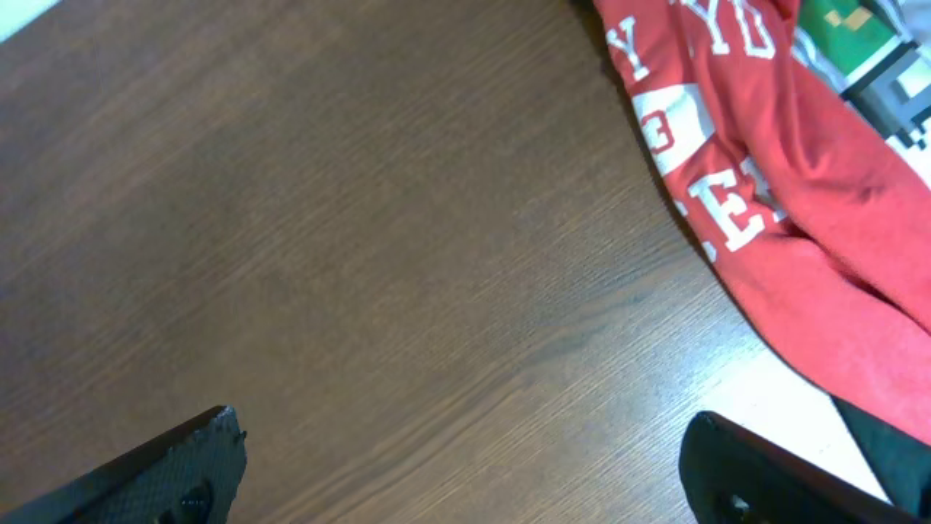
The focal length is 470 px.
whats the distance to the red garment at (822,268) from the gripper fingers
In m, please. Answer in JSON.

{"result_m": 0.308}

